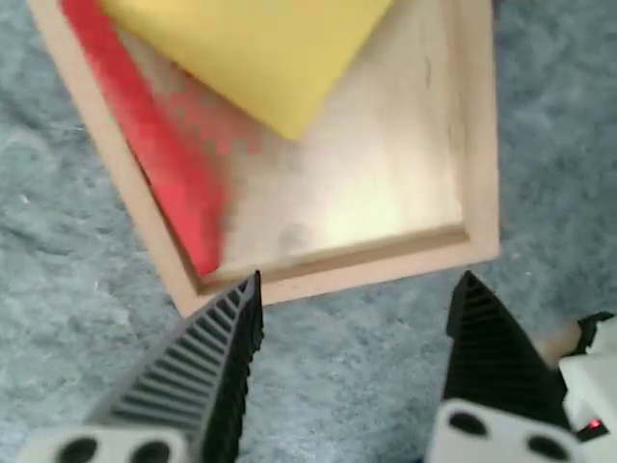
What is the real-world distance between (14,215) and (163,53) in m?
0.087

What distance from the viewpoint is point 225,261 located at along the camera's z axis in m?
0.177

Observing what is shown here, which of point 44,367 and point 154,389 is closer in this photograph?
point 154,389

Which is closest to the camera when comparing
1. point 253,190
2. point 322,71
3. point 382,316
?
point 322,71

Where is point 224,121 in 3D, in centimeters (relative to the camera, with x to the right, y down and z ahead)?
(-2.9, -3.9, 15.1)

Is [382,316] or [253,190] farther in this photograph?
[382,316]

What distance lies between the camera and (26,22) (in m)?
0.136

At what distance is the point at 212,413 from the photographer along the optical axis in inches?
3.15

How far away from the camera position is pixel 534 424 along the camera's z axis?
0.074 meters

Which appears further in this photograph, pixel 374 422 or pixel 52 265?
pixel 374 422

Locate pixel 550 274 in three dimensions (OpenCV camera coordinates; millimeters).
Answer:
(101, 17, 181)

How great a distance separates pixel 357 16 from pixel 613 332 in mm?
159

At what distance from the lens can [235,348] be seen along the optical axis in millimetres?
98

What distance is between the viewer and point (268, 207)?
166 millimetres

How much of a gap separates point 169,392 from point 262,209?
92 mm

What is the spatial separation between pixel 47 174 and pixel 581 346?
22.4cm

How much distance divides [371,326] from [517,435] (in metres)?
0.122

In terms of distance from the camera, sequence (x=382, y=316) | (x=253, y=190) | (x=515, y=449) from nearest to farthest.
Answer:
1. (x=515, y=449)
2. (x=253, y=190)
3. (x=382, y=316)

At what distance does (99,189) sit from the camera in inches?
6.31

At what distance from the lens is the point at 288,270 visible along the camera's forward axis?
178 millimetres

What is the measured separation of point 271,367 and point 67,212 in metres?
0.109

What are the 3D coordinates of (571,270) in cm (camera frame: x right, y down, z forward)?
(10.8, 1.5, 18.0)

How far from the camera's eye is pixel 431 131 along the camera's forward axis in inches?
6.01
